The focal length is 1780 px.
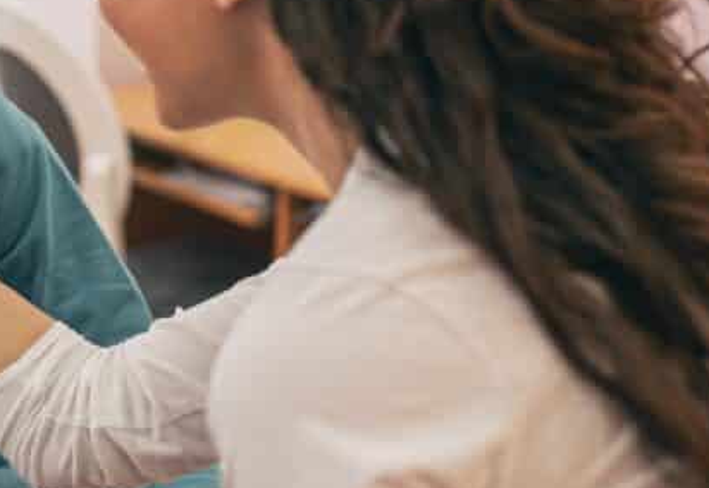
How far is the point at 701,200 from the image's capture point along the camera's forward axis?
0.90 metres

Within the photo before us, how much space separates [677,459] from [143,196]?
261 centimetres

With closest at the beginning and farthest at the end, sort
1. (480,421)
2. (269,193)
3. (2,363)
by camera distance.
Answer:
(480,421) < (2,363) < (269,193)

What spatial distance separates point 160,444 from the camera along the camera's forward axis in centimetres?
115

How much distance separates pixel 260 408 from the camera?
872 millimetres

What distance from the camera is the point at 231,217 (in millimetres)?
3037

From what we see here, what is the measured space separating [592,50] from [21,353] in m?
0.44

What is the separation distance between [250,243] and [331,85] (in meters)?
2.46

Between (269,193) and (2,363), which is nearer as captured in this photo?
(2,363)

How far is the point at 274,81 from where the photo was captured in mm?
1011

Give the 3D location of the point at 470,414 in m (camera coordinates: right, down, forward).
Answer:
(0.05, 0.08, 0.86)

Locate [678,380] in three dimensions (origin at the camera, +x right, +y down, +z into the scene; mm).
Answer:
(153, 64, 872)

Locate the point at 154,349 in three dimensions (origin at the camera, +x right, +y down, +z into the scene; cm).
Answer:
(-13, 7, 116)

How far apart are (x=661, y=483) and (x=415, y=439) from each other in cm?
13

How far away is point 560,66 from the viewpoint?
2.97 ft

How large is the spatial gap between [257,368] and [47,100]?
2.03 m

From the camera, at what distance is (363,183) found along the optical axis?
936 mm

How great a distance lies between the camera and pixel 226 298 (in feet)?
3.87

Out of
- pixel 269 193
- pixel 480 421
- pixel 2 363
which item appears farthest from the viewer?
pixel 269 193

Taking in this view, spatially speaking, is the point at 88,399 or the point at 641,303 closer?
the point at 641,303

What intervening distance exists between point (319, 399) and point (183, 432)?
0.32 meters

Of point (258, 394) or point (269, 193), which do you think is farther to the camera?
point (269, 193)

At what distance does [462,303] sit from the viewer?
2.86ft
